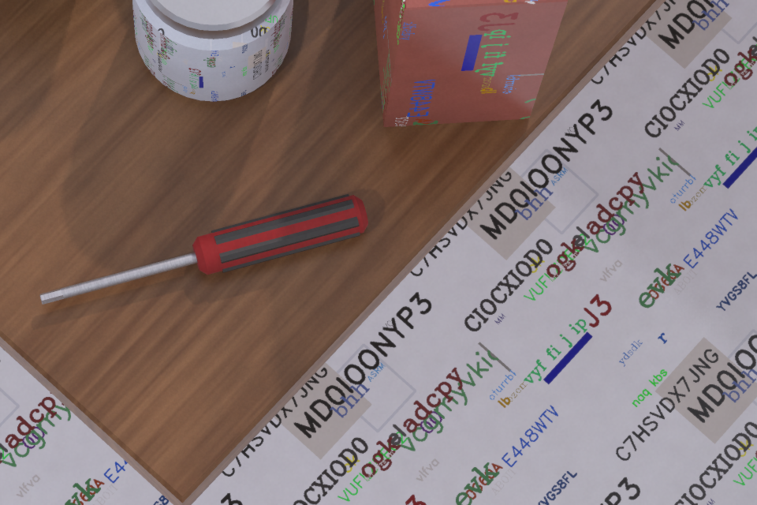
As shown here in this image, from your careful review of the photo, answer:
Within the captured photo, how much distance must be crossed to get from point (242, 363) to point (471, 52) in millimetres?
182

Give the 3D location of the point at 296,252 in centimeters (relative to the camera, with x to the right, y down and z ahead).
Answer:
(-3.7, 0.0, 138.9)

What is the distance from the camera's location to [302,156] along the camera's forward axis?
4.631ft

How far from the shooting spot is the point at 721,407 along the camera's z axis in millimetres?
2250

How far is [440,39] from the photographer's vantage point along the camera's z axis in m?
1.301

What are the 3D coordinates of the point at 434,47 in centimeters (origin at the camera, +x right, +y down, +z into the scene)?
(2.4, -8.8, 131.1)

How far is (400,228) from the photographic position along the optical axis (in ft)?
4.609

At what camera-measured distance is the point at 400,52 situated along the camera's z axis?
131.4 centimetres

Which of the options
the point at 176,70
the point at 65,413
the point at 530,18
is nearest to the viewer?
the point at 530,18

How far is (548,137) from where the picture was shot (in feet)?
7.538

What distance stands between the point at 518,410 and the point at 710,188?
22.6 cm

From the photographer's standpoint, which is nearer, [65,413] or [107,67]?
[107,67]

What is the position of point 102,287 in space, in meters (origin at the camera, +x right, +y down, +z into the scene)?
(-0.124, 0.016, 1.380)

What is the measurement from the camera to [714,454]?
7.351ft

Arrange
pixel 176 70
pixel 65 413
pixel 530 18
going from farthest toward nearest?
pixel 65 413 > pixel 176 70 > pixel 530 18

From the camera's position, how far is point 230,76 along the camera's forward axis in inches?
54.28

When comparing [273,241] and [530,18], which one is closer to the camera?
[530,18]

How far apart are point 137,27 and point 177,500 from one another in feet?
0.702

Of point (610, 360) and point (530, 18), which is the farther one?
point (610, 360)

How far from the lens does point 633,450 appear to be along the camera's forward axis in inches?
88.12

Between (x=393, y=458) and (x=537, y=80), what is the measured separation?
89.2 cm

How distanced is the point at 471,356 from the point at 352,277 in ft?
2.819

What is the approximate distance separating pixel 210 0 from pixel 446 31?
0.355 ft
